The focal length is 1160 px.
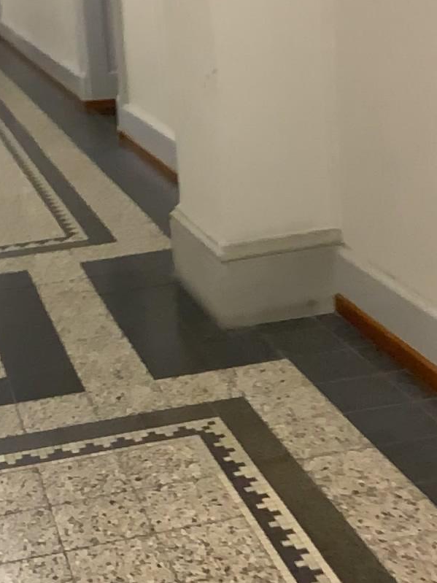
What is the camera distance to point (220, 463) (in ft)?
9.36

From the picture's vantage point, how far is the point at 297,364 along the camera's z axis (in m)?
3.37

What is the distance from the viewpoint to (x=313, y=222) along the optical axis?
12.4 ft

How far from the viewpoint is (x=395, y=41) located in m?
3.17

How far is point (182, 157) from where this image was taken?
3617 mm

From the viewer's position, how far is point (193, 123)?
355 cm

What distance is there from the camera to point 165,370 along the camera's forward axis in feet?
11.1

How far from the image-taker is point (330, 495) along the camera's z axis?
8.74 ft

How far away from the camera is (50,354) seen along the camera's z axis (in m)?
3.49
